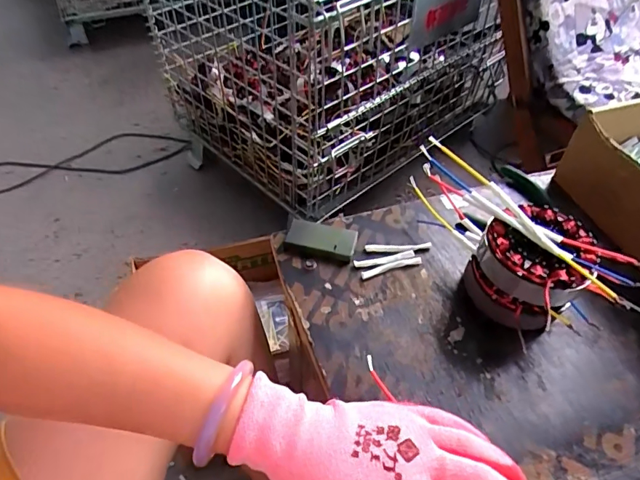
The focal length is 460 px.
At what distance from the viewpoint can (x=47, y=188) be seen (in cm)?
131.9

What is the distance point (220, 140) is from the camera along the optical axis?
4.017 ft

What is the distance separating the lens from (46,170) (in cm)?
136.6

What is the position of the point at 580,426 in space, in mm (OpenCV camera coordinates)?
(200, 143, 351)

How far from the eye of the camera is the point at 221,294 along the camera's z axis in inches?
17.53

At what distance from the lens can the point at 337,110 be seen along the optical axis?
959 mm

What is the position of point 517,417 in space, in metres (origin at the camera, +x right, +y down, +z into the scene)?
(0.153, 0.138, 0.355)

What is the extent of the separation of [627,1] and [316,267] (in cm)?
105.8

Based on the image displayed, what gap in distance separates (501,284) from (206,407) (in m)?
0.241

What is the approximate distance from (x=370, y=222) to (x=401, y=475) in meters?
0.263

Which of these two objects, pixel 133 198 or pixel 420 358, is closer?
pixel 420 358

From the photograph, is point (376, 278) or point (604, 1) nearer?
point (376, 278)

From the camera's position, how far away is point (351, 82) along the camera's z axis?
1016mm

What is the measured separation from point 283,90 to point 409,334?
2.525 ft

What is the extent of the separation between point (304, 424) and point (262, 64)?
122.0 cm

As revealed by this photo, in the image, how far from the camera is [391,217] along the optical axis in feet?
1.583

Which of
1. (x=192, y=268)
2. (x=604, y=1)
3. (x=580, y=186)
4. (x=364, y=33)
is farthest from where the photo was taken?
(x=604, y=1)

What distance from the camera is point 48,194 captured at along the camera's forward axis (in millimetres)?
1305

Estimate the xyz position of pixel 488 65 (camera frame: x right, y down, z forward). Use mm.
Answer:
(458, -474, 1246)

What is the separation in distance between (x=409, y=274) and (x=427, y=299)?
0.029 metres

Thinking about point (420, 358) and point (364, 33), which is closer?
point (420, 358)

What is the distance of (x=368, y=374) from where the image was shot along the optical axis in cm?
36.9

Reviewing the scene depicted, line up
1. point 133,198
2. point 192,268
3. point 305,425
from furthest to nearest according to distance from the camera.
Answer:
point 133,198, point 192,268, point 305,425
